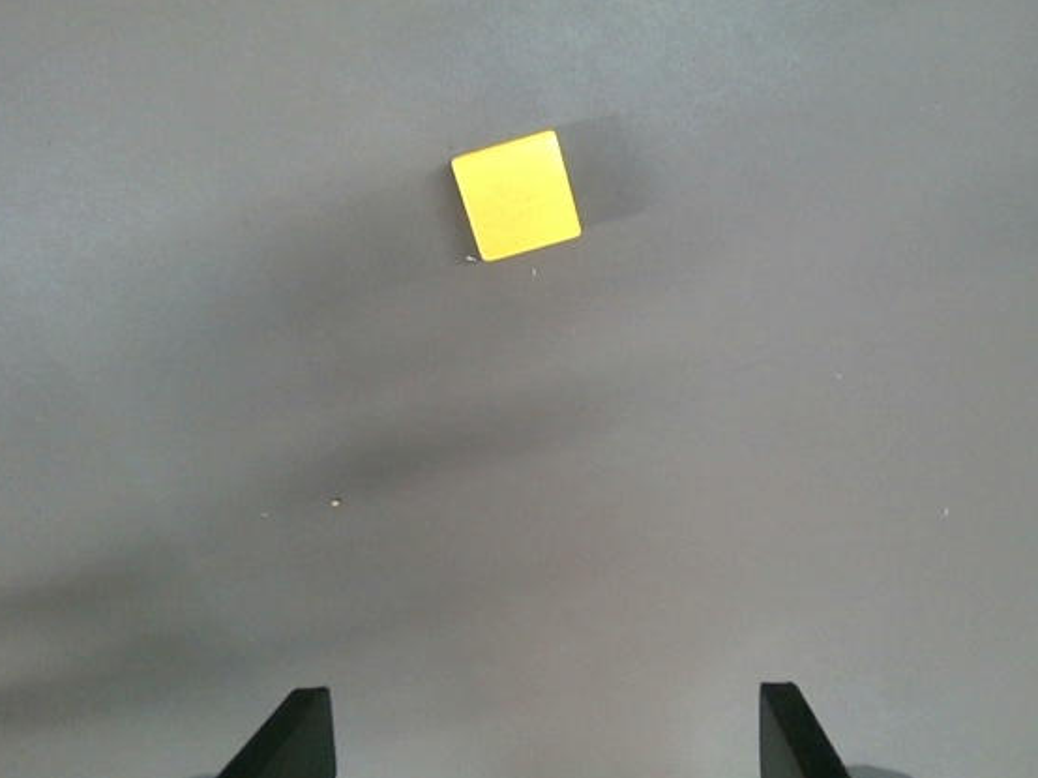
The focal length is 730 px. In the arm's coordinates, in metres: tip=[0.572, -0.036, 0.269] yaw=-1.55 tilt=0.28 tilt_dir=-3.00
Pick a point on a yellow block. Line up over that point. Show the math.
Yellow block: at (512, 182)
Going straight down, the gripper lands at: (552, 352)
Gap right in the image ≈ -0.015 m
Gap up in the image ≈ 0.096 m
Image right, in the arm's axes = (cos(yaw), sin(yaw)) = (cos(-1.55), sin(-1.55)) = (0.021, -1.000)
Image up, in the arm's axes = (-sin(yaw), cos(yaw)) = (1.000, 0.021)
Move = gap right · image right + gap up · image up = -0.015 · (0.021, -1.000) + 0.096 · (1.000, 0.021) = (0.096, 0.017) m
Target = tip + move = (0.572, -0.036) + (0.096, 0.017) = (0.668, -0.019) m
Distance to move = √(0.096² + 0.017²) = 0.097 m
Lined up to begin with (within 0.02 m)? 0.097 ≥ 0.02, so no
